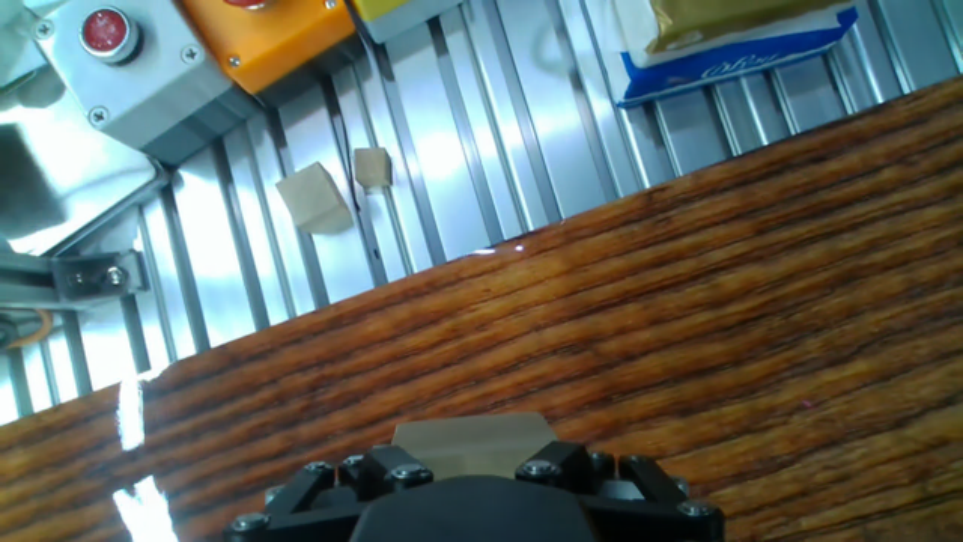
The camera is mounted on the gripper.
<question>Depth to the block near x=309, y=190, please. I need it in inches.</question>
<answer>16.3 inches or so.</answer>
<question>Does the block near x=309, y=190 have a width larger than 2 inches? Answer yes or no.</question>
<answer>no</answer>
